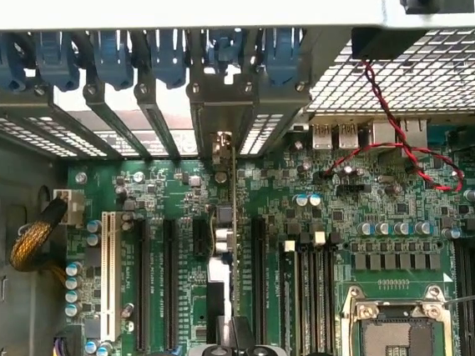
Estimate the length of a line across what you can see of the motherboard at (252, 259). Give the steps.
Physical size ≈ 27.8 cm
Edges: (68, 256), (466, 263)
Apparent size = sqrt((466 - 68)^2 + (263 - 256)^2) = 398 px
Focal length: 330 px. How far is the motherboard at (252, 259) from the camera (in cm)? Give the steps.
Distance = focal length * physical size / apparent size = 330 * 27.8 / 398 = 23.1 cm
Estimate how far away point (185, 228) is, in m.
0.234
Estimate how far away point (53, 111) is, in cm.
13.5
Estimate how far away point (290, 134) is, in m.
0.229
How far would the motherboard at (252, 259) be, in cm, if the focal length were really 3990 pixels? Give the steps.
Distance = focal length * physical size / apparent size = 3990 * 27.8 / 398 = 278.7 cm
